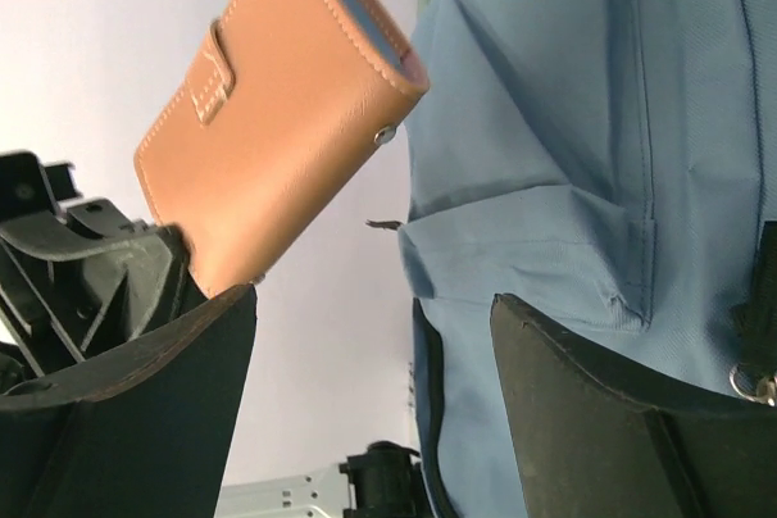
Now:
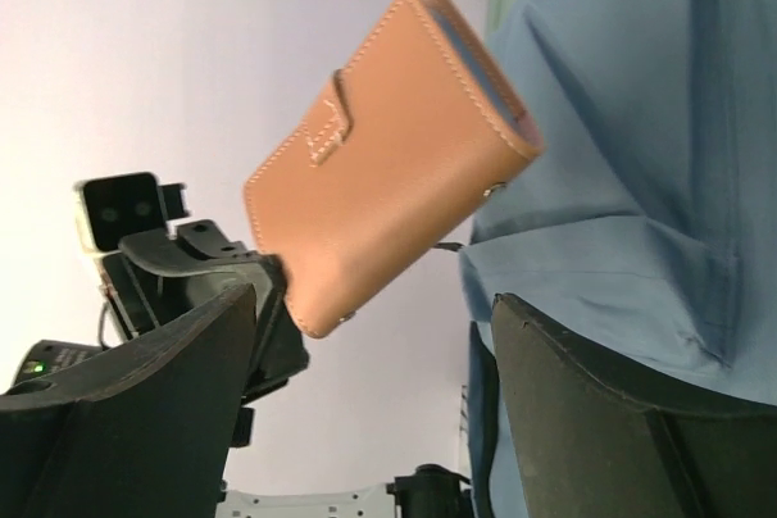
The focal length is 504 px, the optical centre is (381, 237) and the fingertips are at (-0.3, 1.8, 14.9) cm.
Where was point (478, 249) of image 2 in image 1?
[417, 226]
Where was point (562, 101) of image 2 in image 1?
[489, 76]
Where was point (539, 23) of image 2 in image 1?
out of view
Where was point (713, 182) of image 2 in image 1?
[630, 150]
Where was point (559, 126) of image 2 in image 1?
[487, 100]
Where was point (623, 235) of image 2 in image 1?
[551, 204]
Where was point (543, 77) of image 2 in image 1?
[468, 51]
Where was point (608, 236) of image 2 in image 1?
[537, 206]
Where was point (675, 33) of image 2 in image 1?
[591, 8]
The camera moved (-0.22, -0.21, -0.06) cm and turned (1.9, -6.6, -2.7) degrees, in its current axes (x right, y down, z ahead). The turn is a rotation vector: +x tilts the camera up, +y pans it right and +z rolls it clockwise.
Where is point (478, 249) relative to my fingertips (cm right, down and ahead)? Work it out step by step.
Same point in image 1: (417, 226)
Lens distortion: small
With the camera's turn undone = (417, 226) rotated by (-1.9, 6.6, 2.7) degrees = (476, 246)
Parallax in y = 246 - 249 = -3 px, too small to triangulate
Estimated depth ≈ 32.4 cm
Right of the camera = (x - centre x) · depth / focal length = (478 - 381) · 32.4 / 504 = 6.2 cm
Down from the camera = (y - centre y) · depth / focal length = (249 - 237) · 32.4 / 504 = 0.8 cm
From the fingertips = (right, down, depth) - fingertips = (6.2, 0.8, 32.4) - (-0.3, 1.8, 14.9) = (6.5, -1.0, 17.5) cm
Is that point where the fingertips would close? no
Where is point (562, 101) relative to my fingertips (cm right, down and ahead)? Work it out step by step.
Same point in image 1: (489, 76)
Lens distortion: small
With the camera's turn undone = (489, 76) rotated by (-1.9, 6.6, 2.7) degrees = (557, 96)
Parallax in x = 557 - 562 = -5 px, too small to triangulate
Estimated depth ≈ 22.7 cm
Right of the camera = (x - centre x) · depth / focal length = (562 - 381) · 22.7 / 504 = 8.2 cm
Down from the camera = (y - centre y) · depth / focal length = (101 - 237) · 22.7 / 504 = -6.1 cm
From the fingertips = (right, down, depth) - fingertips = (8.2, -6.1, 22.7) - (-0.3, 1.8, 14.9) = (8.5, -7.9, 7.8) cm
Is that point where the fingertips would close? no
